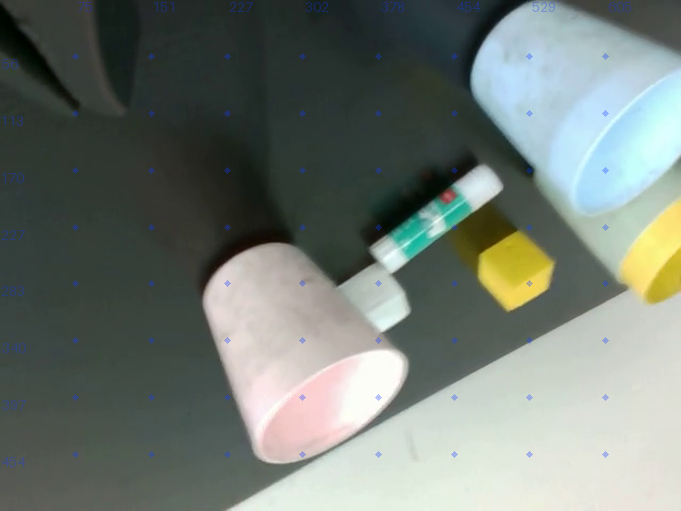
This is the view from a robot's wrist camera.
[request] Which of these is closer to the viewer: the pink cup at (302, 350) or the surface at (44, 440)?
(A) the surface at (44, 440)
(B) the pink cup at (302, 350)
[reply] (B)
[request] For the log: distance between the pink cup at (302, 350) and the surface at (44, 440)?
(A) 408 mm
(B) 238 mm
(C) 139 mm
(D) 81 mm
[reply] (C)
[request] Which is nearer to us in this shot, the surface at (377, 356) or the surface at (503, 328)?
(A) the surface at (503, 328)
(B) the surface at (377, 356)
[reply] (B)
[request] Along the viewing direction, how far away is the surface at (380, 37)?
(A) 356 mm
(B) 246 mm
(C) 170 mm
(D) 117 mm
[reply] (B)
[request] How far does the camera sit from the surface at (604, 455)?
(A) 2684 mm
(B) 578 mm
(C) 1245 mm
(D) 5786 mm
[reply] (B)
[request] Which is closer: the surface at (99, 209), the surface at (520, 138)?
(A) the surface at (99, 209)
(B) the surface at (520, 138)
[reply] (A)
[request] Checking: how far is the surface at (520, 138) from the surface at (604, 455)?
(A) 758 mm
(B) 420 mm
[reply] (B)
